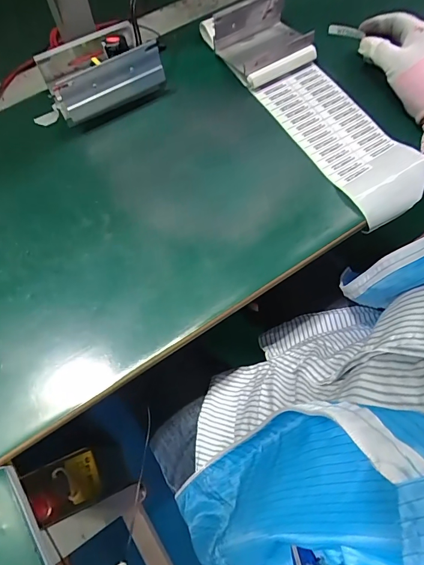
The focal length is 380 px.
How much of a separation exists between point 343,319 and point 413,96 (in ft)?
0.982

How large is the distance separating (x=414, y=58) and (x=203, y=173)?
0.279 metres

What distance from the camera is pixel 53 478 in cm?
79.1

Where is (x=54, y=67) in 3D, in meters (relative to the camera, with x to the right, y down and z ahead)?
(-0.204, -0.278, 0.493)

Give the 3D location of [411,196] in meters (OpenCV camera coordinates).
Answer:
(0.230, -0.100, 0.441)

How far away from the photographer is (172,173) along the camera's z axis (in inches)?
18.16

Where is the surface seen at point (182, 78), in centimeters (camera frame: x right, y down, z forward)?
(-4.0, -27.9, 52.3)

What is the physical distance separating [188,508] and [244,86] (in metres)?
0.548

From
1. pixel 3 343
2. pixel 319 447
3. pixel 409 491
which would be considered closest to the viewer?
pixel 409 491

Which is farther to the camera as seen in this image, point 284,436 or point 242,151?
point 242,151

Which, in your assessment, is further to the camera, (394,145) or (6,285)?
(394,145)

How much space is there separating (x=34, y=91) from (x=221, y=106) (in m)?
0.260

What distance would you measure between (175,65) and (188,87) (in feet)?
0.144

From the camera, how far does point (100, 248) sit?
16.96 inches

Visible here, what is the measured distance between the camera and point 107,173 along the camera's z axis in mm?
465

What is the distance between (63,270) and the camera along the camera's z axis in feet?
1.382

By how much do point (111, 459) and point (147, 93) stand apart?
86.5cm

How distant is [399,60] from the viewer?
454 millimetres

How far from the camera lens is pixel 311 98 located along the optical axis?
1.657 ft

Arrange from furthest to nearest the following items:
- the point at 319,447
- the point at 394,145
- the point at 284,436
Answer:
the point at 394,145 → the point at 284,436 → the point at 319,447

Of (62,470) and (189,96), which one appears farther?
(62,470)

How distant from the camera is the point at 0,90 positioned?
521 mm

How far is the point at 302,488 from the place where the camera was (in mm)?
236
